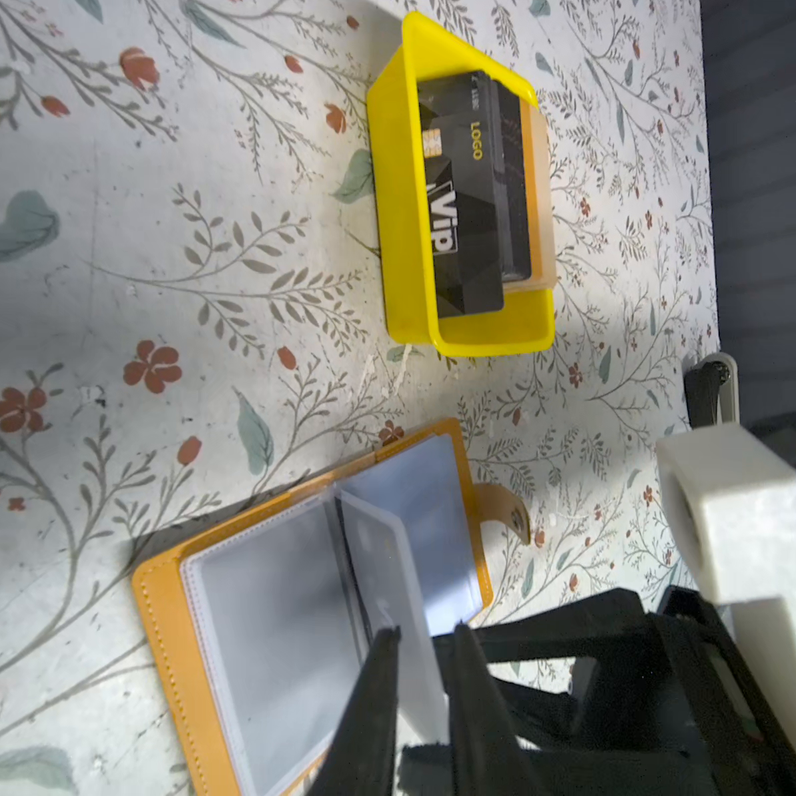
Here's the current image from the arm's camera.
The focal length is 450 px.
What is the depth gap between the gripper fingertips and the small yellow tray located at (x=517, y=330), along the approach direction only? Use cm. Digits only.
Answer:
17.1
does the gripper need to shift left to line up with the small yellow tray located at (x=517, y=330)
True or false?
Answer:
false
